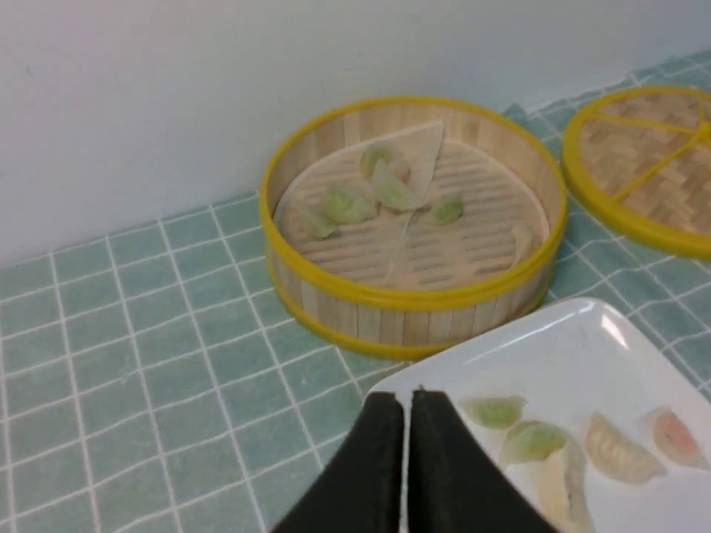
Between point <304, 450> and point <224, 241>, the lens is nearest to point <304, 450>.
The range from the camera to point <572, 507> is 42.7 centimeters.
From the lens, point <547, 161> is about 58.2 centimeters away.
